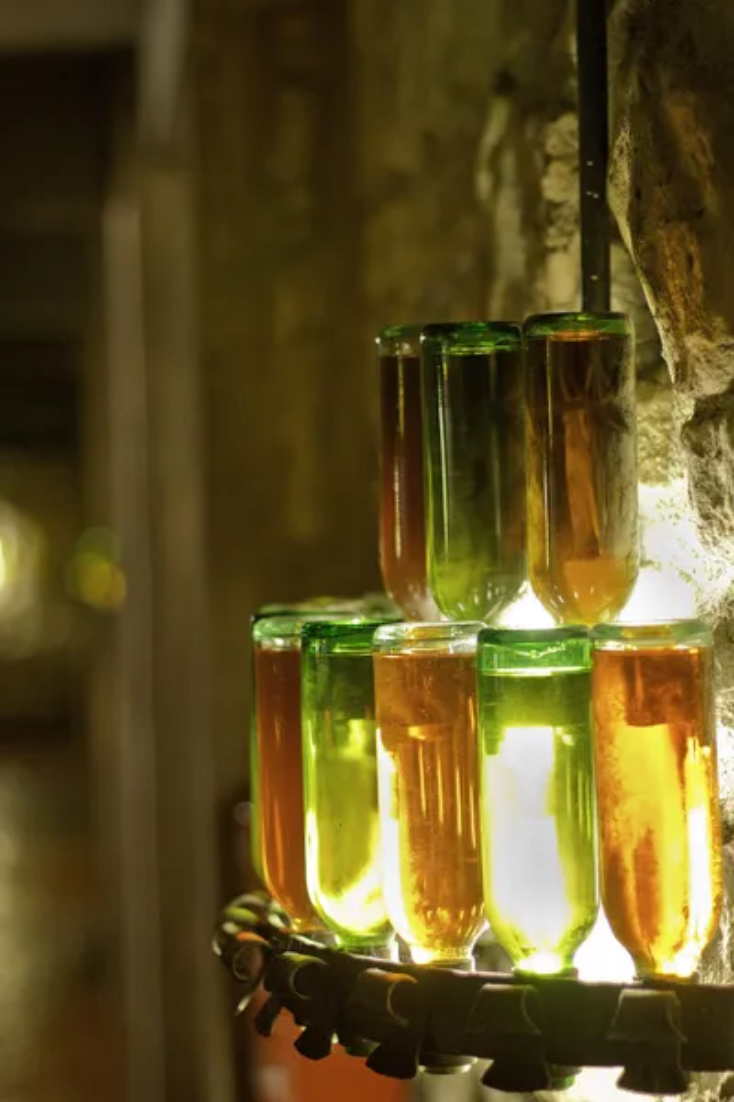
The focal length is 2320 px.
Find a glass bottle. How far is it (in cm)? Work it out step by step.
Position in the image: (659, 790)
Edges: (648, 625), (667, 974)
Apparent span = √((667 - 648)² + (974 - 625)²) = 350 px
Actual span ≈ 22.0 cm
Depth = focal length · actual span / apparent span = 2320 · 22.0 / 350 = 145.8 cm
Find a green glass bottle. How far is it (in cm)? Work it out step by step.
Position in the image: (536, 794)
Edges: (533, 632), (544, 970)
Apparent span = √((544 - 533)² + (970 - 632)²) = 338 px
Actual span ≈ 21.5 cm
Depth = focal length · actual span / apparent span = 2320 · 21.5 / 338 = 147.6 cm
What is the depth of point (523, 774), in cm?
147.4
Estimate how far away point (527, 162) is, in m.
2.163
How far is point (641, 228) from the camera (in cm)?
167.7
